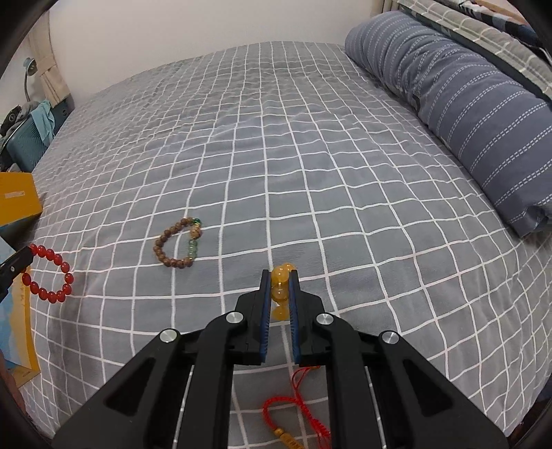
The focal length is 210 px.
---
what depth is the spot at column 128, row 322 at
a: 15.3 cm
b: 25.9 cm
a
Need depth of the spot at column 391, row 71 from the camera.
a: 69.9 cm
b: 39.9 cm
b
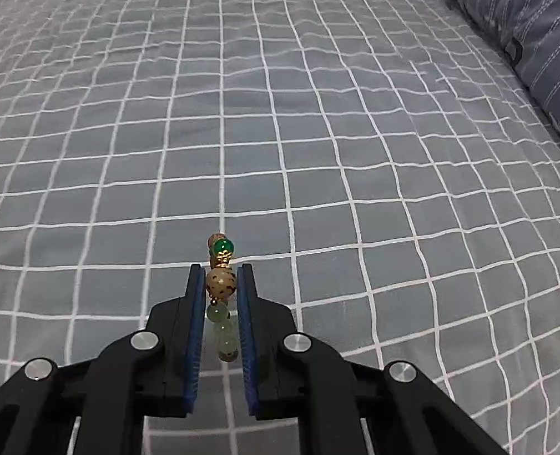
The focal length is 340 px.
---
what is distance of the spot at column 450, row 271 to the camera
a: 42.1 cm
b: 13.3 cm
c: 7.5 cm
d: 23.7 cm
d
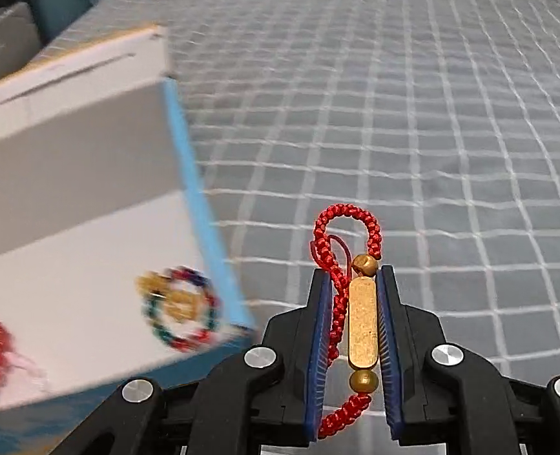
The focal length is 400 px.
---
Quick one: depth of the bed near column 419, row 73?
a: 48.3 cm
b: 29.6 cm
a
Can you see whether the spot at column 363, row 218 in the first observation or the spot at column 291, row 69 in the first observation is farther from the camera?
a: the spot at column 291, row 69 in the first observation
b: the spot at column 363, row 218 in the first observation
a
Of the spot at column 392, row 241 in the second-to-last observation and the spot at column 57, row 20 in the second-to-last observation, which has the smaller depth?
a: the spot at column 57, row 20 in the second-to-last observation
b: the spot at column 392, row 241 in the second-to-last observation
b
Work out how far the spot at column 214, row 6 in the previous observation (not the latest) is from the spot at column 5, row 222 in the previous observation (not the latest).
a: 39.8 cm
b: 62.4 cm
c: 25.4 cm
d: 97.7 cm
a
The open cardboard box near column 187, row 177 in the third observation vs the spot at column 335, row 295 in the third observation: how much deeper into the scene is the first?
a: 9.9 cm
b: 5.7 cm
a
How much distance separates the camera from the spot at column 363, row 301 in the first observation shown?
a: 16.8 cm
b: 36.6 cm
a
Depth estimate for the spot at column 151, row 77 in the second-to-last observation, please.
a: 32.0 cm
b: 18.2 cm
a
